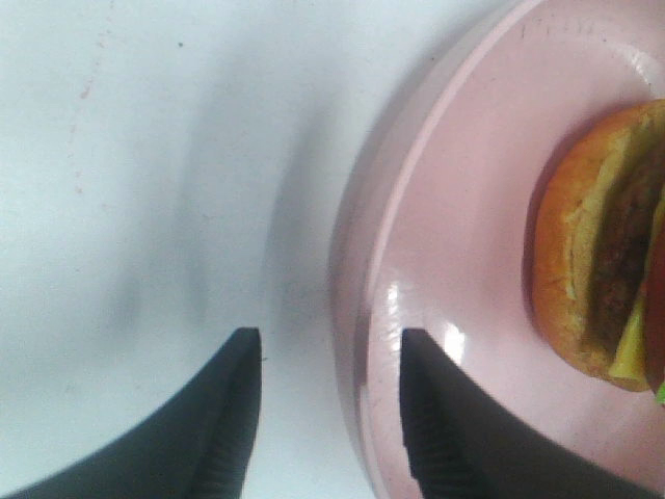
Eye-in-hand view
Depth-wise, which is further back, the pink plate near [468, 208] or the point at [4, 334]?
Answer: pink plate near [468, 208]
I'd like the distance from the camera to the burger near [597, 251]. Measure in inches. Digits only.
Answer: 6.5
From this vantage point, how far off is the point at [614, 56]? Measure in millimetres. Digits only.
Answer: 192
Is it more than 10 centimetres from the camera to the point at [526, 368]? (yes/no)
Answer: yes
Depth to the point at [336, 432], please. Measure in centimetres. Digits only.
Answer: 16.8
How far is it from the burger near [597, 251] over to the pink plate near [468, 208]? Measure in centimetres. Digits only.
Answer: 4.2
